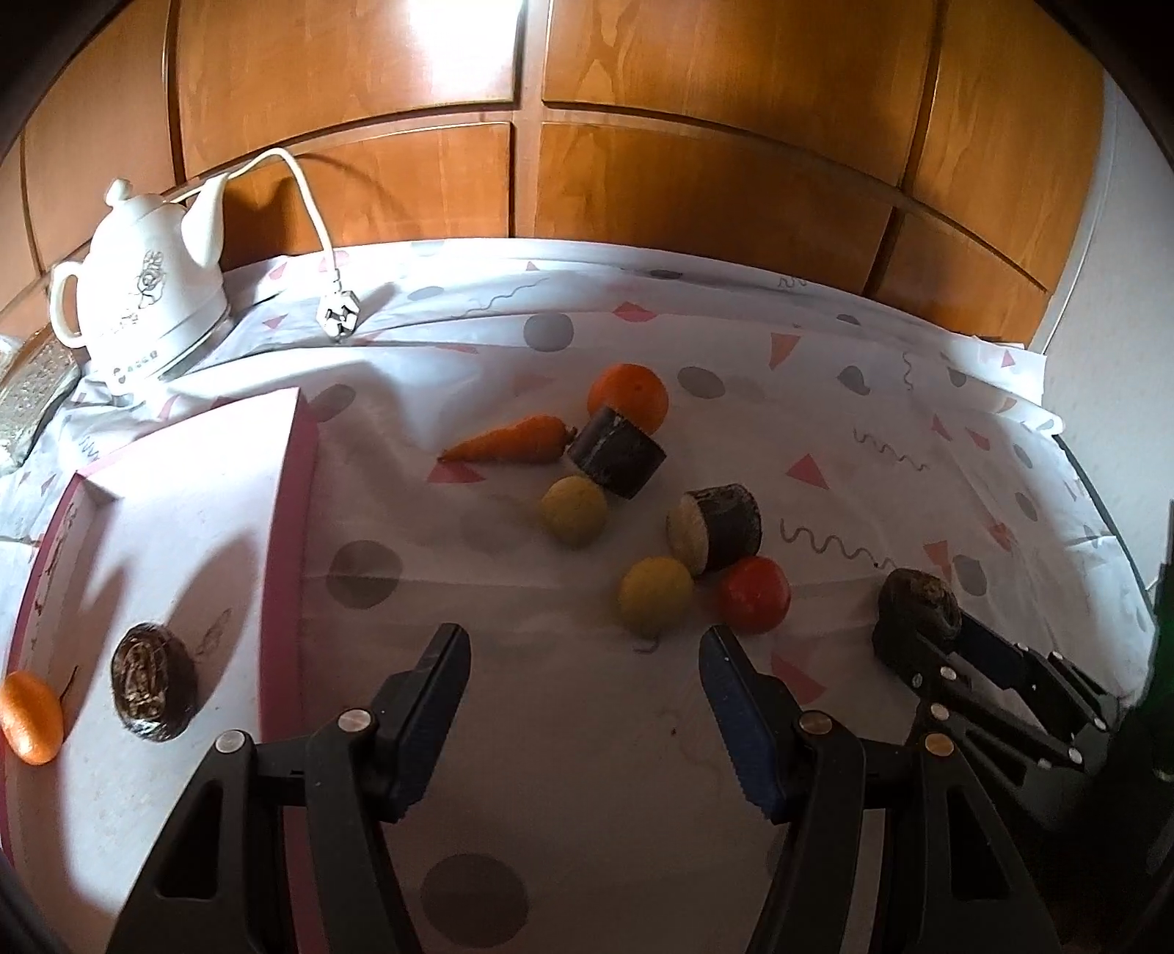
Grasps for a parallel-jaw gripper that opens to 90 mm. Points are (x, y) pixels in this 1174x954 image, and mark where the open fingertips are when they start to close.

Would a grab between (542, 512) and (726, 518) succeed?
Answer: No

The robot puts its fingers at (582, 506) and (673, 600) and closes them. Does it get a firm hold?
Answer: No

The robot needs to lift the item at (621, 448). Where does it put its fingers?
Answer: [[511, 492], [679, 472]]

